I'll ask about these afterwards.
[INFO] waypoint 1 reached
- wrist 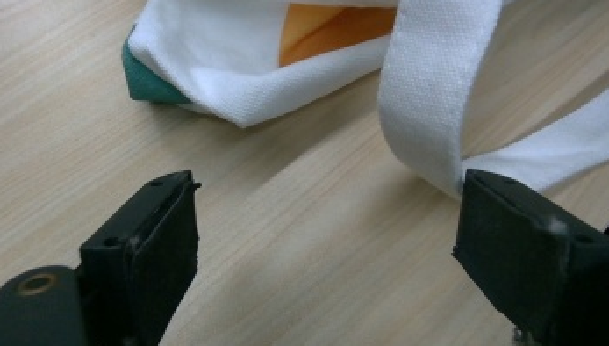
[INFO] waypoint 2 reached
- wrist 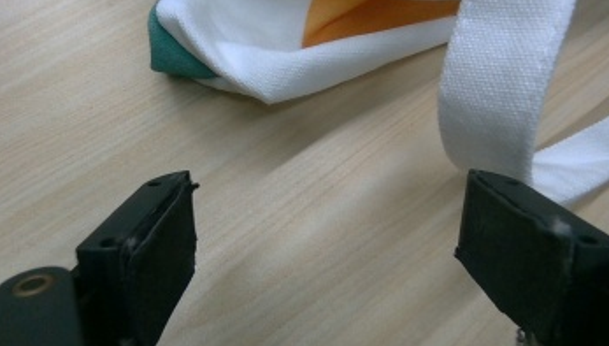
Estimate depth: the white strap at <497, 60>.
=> Approx. 0.098 meters.
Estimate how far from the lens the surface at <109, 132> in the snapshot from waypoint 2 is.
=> Approx. 0.145 meters.
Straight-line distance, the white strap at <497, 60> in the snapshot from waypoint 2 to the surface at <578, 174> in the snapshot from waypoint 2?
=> Approx. 0.079 meters.
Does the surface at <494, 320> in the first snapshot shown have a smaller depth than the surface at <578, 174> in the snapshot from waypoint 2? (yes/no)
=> Yes.
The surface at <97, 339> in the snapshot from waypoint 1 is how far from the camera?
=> Approx. 0.068 meters.
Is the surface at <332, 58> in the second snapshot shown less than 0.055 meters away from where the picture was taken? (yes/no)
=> No.
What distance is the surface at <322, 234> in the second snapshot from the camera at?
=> Approx. 0.133 meters.
